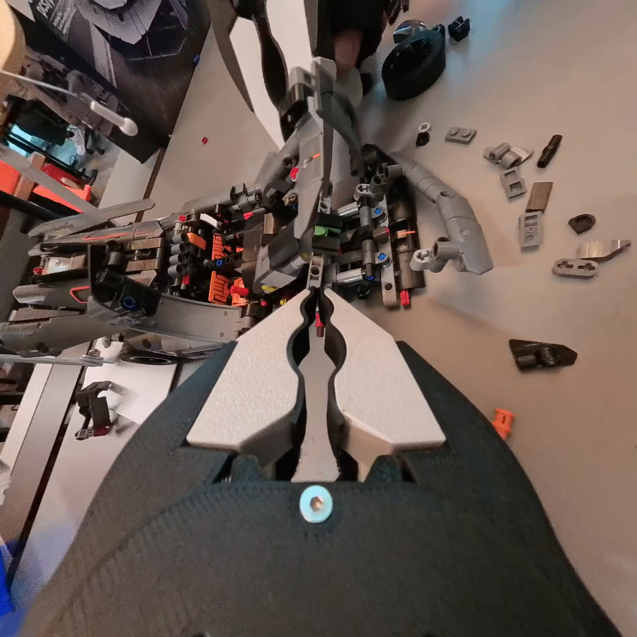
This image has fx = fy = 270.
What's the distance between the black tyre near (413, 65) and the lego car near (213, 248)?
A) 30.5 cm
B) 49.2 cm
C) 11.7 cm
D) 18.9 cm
D
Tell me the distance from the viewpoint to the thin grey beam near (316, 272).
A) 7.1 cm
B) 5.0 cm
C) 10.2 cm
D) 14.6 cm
D
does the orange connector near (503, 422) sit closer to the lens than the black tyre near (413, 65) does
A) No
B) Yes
B
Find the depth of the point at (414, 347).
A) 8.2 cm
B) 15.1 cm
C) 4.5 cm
B
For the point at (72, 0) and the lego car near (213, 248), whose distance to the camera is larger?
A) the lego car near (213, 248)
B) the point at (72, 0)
B
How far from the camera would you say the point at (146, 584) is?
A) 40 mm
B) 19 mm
A
